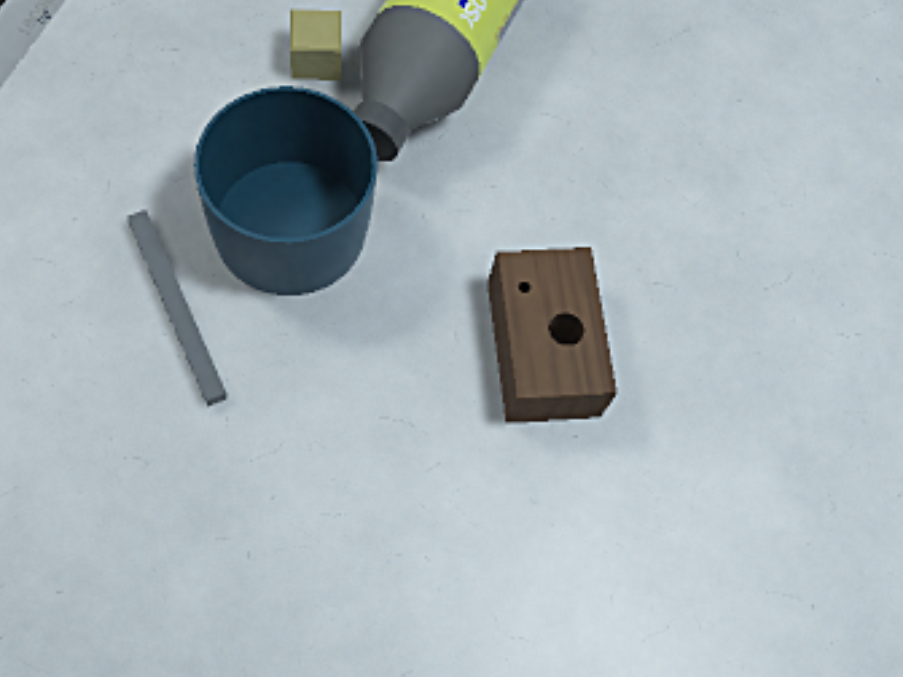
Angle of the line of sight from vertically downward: 24 degrees
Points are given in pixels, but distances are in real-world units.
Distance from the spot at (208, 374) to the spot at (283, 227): 89 millimetres
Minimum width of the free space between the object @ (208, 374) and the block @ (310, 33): 111 millimetres
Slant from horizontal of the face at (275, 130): 87 degrees
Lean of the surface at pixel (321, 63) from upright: 2 degrees
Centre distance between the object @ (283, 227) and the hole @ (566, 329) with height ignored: 148 millimetres
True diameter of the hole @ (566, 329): 17 millimetres
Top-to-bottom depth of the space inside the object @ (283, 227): 58 millimetres
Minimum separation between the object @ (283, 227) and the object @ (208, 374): 24 millimetres
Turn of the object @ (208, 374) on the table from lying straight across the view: 64 degrees
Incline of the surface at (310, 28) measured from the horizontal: 0 degrees
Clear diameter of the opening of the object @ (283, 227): 80 millimetres
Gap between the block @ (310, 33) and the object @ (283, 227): 49 millimetres
